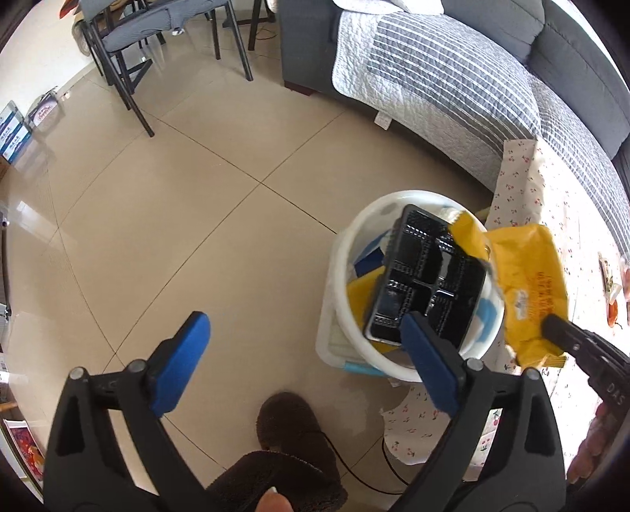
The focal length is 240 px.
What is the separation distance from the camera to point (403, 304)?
0.186 meters

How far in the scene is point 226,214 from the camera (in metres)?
0.561

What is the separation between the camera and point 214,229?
0.548 m

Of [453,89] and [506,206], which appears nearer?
[506,206]

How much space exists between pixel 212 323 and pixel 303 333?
19.3 centimetres

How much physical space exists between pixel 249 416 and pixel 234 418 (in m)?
0.034

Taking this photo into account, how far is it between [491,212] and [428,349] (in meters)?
0.435

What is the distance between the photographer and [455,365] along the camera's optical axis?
0.065 m

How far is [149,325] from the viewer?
0.457 m

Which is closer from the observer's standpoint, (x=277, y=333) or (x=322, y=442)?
(x=322, y=442)

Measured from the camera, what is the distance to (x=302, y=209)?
568mm

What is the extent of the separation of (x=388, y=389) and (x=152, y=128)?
1.086 meters

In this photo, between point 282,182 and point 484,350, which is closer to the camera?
point 484,350

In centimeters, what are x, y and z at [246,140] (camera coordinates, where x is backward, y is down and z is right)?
(-65.5, -31.9, -17.2)

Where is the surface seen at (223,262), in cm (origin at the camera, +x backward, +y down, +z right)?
(-51.8, 3.1, -18.0)

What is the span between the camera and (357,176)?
608 mm

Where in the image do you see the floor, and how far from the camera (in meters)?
(177, 205), 0.572 meters

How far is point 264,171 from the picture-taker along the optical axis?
1.996ft

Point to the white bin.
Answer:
(419, 201)
